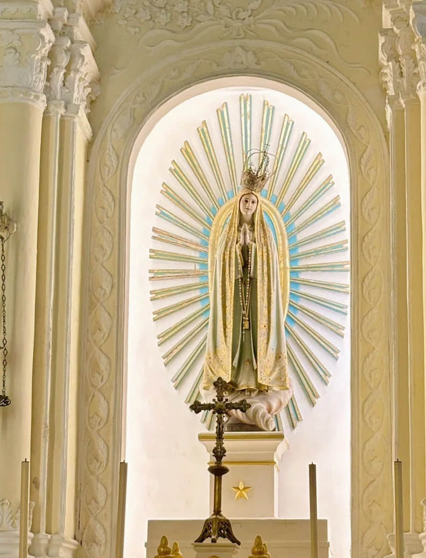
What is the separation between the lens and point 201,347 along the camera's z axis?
36.8ft

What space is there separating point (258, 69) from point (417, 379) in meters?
2.66

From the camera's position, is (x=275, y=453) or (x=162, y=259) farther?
(x=162, y=259)

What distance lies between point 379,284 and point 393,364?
2.26 ft

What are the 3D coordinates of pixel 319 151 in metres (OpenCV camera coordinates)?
(0.88, -1.06, 11.67)

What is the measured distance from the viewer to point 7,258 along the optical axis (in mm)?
9181

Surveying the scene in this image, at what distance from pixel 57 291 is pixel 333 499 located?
2.67 m

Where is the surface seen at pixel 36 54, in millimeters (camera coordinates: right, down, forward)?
(-1177, -1499, 9400)

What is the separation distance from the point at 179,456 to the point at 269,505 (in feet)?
4.55

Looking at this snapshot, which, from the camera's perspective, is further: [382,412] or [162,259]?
[162,259]

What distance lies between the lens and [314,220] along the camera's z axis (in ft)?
37.9

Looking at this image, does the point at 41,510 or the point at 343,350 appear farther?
the point at 343,350

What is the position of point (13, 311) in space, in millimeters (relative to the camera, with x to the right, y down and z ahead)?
(-1280, 210, 9093)

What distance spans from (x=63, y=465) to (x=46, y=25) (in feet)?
9.60

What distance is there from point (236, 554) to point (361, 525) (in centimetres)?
173

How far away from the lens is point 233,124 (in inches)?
468

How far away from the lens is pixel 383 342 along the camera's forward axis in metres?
9.62

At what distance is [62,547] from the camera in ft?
30.0

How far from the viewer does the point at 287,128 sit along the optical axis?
11748mm

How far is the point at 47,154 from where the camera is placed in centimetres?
963

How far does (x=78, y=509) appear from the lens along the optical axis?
9.57 m
